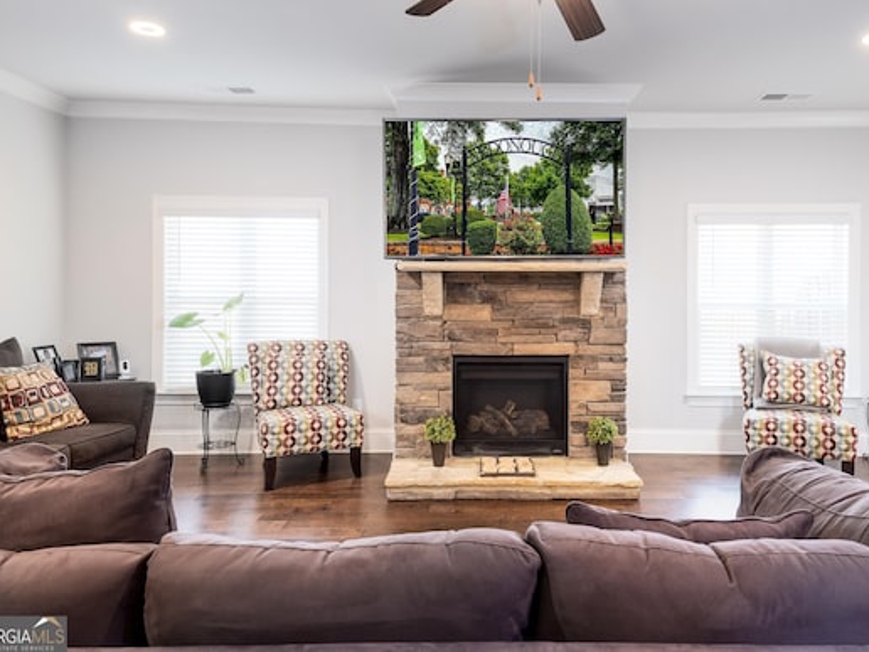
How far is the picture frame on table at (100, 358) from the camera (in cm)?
452.3
